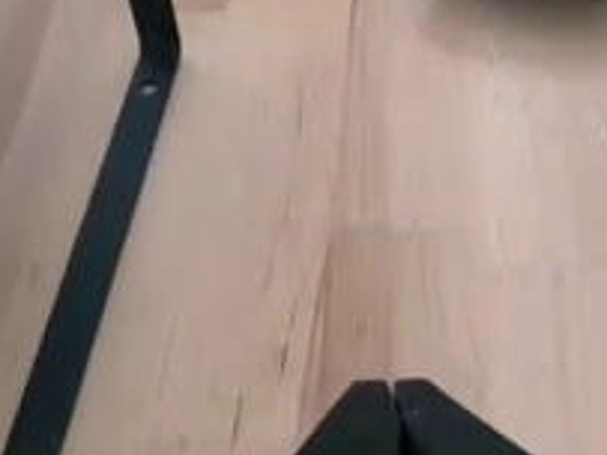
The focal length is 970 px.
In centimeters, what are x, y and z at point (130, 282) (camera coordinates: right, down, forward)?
(-5.2, 1.7, 29.0)

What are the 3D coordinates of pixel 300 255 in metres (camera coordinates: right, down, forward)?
(-0.001, 0.009, 0.291)

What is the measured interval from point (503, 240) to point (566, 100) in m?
0.066

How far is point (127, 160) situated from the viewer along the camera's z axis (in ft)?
1.055

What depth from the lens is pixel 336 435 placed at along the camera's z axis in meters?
0.088

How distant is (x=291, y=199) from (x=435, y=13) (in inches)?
4.04

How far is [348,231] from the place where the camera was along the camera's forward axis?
0.296m

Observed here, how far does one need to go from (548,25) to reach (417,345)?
14.7 centimetres

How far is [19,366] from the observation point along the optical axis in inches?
10.72

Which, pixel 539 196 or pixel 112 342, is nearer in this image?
pixel 112 342

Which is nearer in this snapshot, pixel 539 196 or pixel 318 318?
pixel 318 318

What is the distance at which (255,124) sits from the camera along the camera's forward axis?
1.080 ft

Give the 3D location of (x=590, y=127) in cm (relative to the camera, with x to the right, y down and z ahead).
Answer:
(9.4, -3.3, 31.7)

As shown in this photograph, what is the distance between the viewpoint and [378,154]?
0.316m

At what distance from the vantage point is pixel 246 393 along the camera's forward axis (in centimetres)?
26.2

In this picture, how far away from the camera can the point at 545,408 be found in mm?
252

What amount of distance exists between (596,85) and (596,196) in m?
0.051

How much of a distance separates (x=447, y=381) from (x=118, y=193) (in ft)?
0.403

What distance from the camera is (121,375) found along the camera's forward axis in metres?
0.268

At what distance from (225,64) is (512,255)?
0.129 meters
